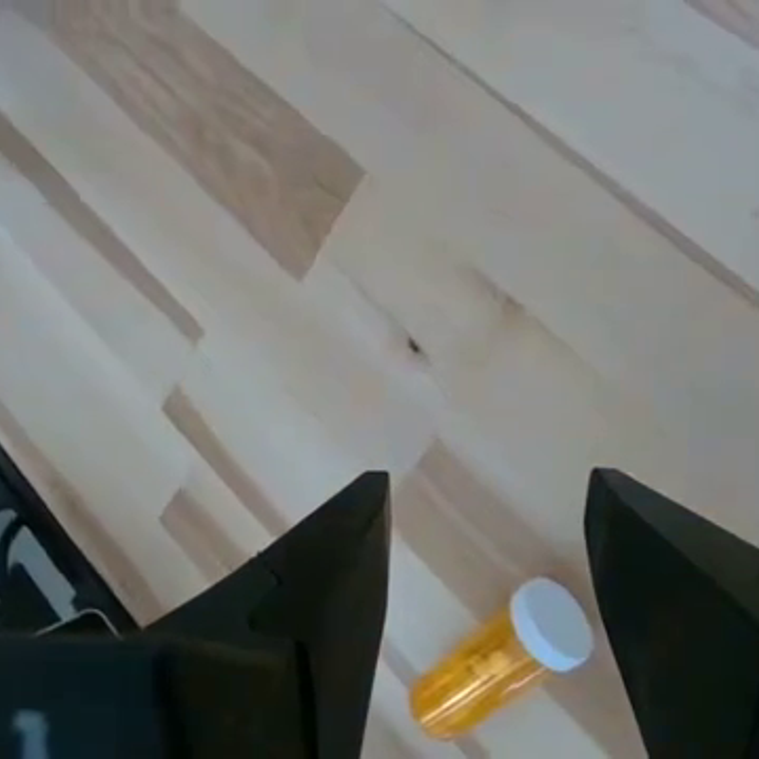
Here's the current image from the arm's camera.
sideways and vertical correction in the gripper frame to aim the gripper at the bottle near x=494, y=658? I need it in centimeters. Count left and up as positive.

(-1, -10)

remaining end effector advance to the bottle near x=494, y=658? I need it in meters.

0.07

